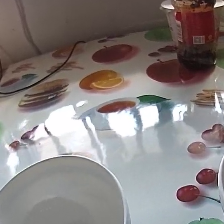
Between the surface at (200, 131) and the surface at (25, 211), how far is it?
Roughly 0.197 meters.

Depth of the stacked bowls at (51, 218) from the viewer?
Roughly 0.166 meters.

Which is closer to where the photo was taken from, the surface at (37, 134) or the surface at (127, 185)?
The surface at (127, 185).

